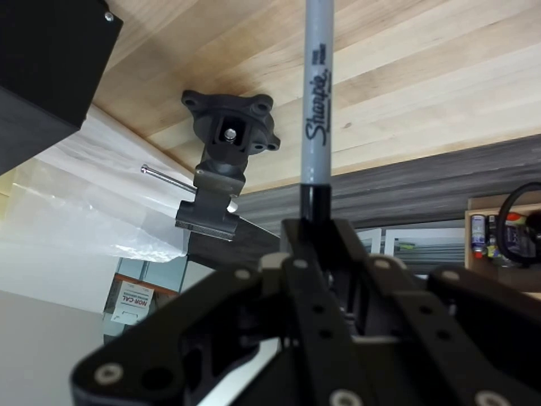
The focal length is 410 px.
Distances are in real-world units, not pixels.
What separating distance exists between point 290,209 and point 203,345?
3157mm

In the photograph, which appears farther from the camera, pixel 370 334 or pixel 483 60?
pixel 483 60

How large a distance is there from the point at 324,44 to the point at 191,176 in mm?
608

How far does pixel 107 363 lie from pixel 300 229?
89 mm

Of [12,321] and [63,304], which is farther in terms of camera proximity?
[63,304]

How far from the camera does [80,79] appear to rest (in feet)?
1.22

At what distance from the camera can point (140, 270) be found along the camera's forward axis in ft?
14.64

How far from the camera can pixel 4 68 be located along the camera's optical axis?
12.74 inches

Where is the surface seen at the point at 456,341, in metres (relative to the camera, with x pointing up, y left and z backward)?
(-0.029, -0.039, -0.089)

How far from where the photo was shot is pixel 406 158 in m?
0.60

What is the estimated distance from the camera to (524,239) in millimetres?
2419

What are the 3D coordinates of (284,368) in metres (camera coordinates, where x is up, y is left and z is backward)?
(-0.035, -0.003, -0.088)

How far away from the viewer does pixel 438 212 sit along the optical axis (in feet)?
9.30

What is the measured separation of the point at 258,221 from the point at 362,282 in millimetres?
3495

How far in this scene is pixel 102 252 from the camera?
0.86 m

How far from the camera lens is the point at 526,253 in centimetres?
244.1

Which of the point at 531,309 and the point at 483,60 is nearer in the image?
the point at 531,309

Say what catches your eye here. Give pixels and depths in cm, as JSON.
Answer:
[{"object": "marker", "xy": [317, 107], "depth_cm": 15.9}]
